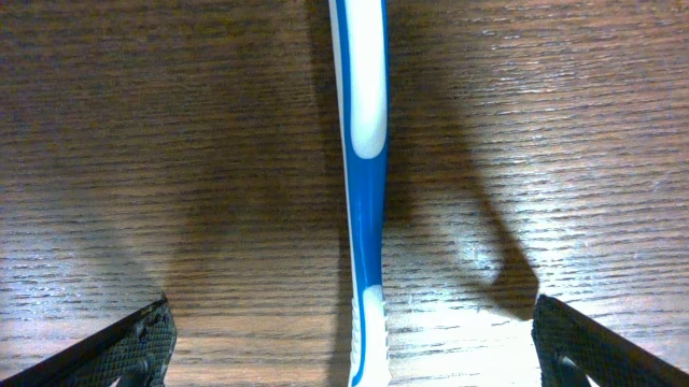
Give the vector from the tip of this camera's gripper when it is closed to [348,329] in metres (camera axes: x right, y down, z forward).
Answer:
(0.002, 0.005, 0.006)

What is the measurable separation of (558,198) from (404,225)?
3.9 cm

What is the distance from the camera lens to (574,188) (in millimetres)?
87

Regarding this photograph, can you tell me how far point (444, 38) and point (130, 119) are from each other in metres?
0.071

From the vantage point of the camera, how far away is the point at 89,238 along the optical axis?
0.288ft

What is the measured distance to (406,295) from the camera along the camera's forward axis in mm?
97

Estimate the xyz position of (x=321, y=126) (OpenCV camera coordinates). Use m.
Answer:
(-0.005, -0.015, 0.079)

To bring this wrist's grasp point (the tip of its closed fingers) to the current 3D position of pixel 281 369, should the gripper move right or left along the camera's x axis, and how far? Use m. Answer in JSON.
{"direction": "left", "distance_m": 0.018}

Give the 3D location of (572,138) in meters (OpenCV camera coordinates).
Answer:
(0.055, -0.013, 0.082)

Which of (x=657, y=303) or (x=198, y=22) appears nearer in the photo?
(x=198, y=22)

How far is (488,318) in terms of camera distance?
0.330 feet

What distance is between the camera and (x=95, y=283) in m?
0.092

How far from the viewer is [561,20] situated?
7.3 cm

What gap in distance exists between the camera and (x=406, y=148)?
82 mm

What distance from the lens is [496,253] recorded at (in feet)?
0.304

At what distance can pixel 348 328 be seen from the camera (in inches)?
3.95

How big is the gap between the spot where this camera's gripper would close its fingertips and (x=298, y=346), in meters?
0.018

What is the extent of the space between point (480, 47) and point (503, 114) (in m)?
0.016

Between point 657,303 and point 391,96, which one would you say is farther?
point 657,303

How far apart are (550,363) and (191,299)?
9.3cm

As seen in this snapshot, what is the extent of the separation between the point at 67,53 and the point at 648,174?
0.137 m

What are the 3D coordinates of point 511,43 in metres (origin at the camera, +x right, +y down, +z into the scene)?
(0.037, -0.032, 0.074)
